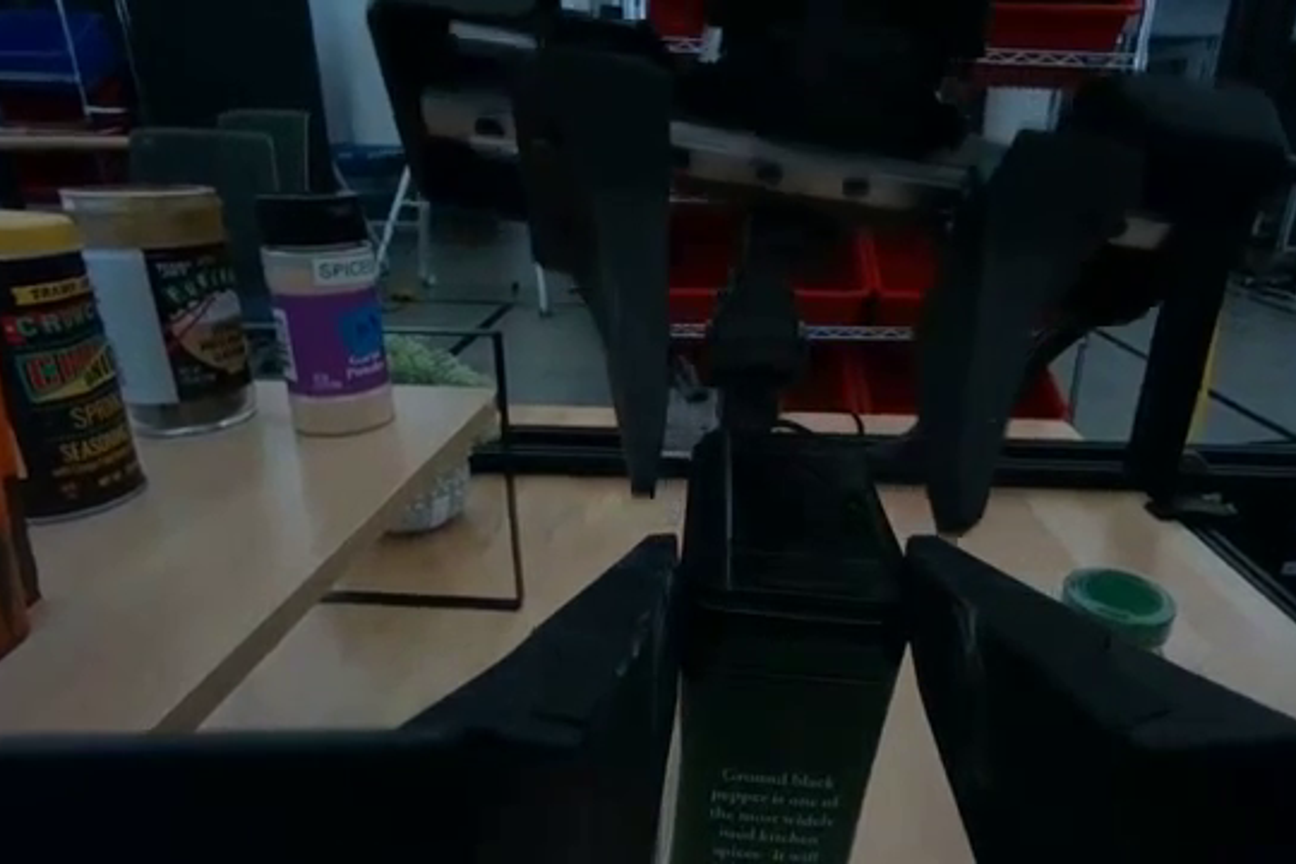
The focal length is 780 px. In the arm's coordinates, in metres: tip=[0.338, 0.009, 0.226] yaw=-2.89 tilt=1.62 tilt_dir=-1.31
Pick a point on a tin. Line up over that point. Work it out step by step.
Tin: at (786, 661)
Where the gripper would land: (803, 575)
Error right in the image ≈ -0.003 m
Error up in the image ≈ -0.015 m
Image right, in the arm's axes = (cos(yaw), sin(yaw)) = (cos(-2.89), sin(-2.89)) = (-0.969, -0.249)
Image up, in the arm's axes = (-sin(yaw), cos(yaw)) = (0.249, -0.969)
Move = error right · image right + error up · image up = -0.003 · (-0.969, -0.249) + (-0.015) · (0.249, -0.969) = (-0.001, 0.015) m
Goal = tip + move = (0.338, 0.009) + (-0.001, 0.015) = (0.337, 0.024) m
Distance to move = √((-0.001)² + 0.015²) = 0.015 m
Lined up already (within 0.02 m)? 0.015 < 0.02, so yes
